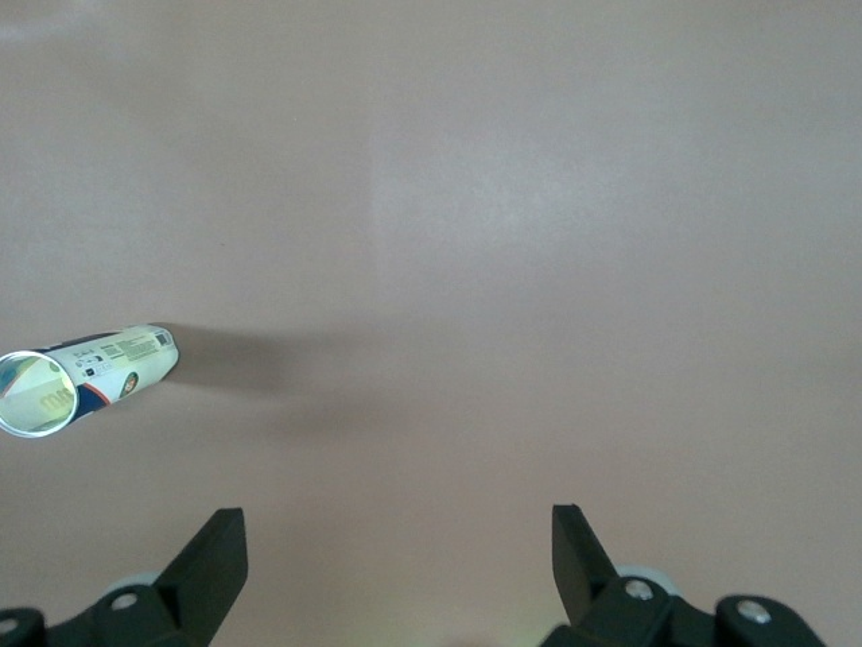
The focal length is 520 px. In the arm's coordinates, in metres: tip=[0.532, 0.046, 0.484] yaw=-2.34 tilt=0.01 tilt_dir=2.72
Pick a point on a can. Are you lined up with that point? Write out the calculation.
Can: pixel (73, 380)
Spot straight below the gripper: (420, 325)
Gap right in the image ~ -0.294 m
Gap up in the image ~ -0.018 m
Image right, in the arm's axes = (cos(yaw), sin(yaw)) = (cos(-2.34), sin(-2.34)) = (-0.696, -0.718)
Image up, in the arm's axes = (-sin(yaw), cos(yaw)) = (0.718, -0.696)
Move = gap right * image right + gap up * image up = -0.294 * (-0.696, -0.718) + (-0.018) * (0.718, -0.696) = (0.192, 0.224) m
Target = tip + move = (0.532, 0.046) + (0.192, 0.224) = (0.724, 0.270) m
Length of the move = sqrt(0.192**2 + 0.224**2) = 0.295 m
Lined up (within 0.02 m)? 0.295 >= 0.02, so no
